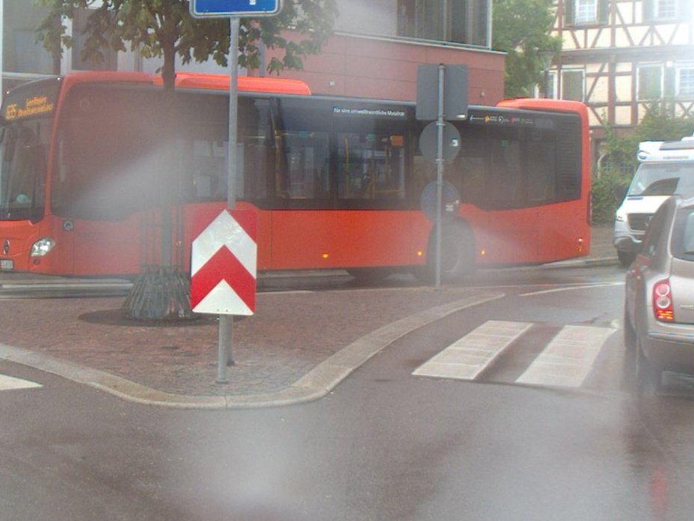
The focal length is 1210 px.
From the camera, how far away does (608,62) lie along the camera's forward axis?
50817mm

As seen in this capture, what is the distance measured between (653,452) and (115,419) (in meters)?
3.37

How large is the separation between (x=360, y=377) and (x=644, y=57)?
43.2 m

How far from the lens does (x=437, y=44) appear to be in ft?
88.6

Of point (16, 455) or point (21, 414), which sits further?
point (21, 414)

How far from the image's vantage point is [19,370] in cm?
961

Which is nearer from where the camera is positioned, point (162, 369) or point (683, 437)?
point (683, 437)

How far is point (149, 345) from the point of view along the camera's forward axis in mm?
11051

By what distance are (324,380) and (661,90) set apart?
143 feet

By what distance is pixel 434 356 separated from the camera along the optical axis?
10735 millimetres

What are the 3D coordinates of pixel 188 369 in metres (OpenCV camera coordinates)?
(-1.18, 0.77, 9.03)

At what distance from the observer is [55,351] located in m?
10.6

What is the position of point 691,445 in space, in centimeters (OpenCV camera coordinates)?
(210, 108, 767)

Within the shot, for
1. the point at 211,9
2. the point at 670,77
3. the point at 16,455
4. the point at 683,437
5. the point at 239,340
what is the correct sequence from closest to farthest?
1. the point at 16,455
2. the point at 683,437
3. the point at 211,9
4. the point at 239,340
5. the point at 670,77

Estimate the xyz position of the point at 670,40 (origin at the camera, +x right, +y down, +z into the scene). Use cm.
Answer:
(1299, -848, 4956)

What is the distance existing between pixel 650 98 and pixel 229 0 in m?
42.6

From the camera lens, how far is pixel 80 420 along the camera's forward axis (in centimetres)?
780

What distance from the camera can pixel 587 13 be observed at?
5124 cm

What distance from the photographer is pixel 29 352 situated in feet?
34.7

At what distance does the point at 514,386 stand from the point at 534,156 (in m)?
13.0

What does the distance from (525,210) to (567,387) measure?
11.9m

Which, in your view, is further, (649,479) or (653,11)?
(653,11)

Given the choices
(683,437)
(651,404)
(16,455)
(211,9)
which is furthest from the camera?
(211,9)
